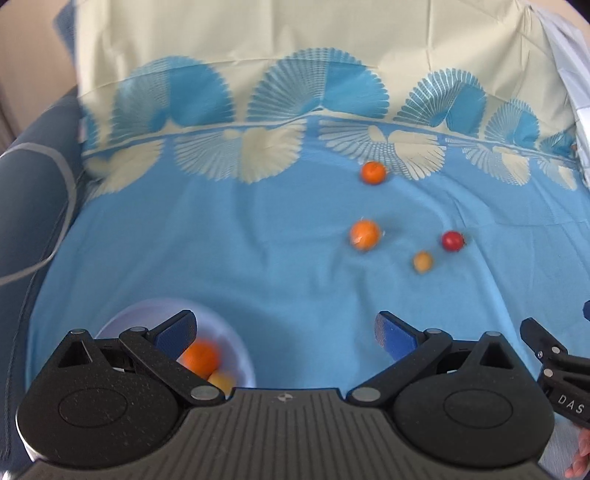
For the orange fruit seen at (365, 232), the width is 41 millimetres.
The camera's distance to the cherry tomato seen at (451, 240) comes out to 337 millimetres.
